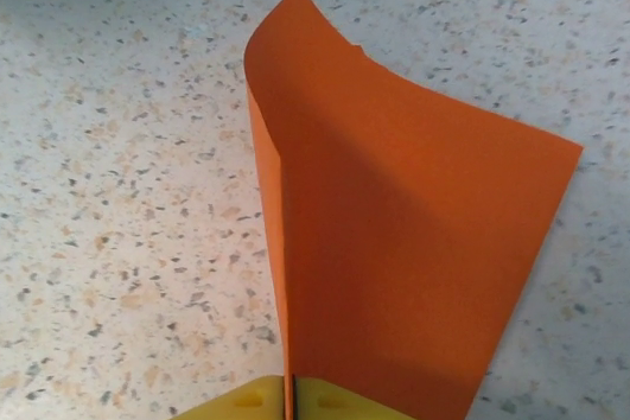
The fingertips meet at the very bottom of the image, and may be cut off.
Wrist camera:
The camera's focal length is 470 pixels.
Q: Fingertips: closer than 8 centimetres to the sheet at [402, 262]?
A: Yes.
